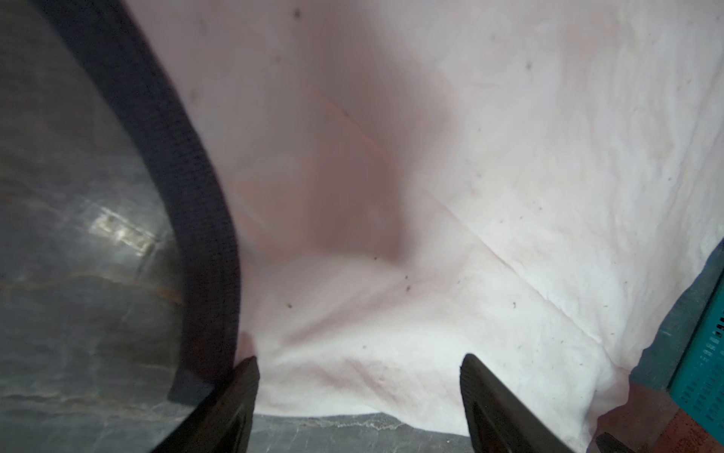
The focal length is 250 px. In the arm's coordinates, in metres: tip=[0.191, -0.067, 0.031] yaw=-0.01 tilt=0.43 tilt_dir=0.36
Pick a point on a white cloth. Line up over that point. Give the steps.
White cloth: pixel (468, 159)
Spot straight below the gripper: (333, 324)
Gap right in the picture ≈ 0.063 m
Gap up in the picture ≈ 0.068 m
Picture right, in the arm's axes = (cos(yaw), sin(yaw)) = (cos(-0.01), sin(-0.01)) = (1.000, -0.010)
Picture up, in the arm's axes = (-sin(yaw), cos(yaw)) = (0.010, 1.000)
Move = gap right * picture right + gap up * picture up = 0.063 * (1.000, -0.010) + 0.068 * (0.010, 1.000) = (0.064, 0.067) m
Goal = tip + move = (0.191, -0.067) + (0.064, 0.067) = (0.255, 0.000) m
Distance to move = sqrt(0.064^2 + 0.067^2) = 0.093 m
Already lined up (within 0.02 m)? 0.093 >= 0.02, so no
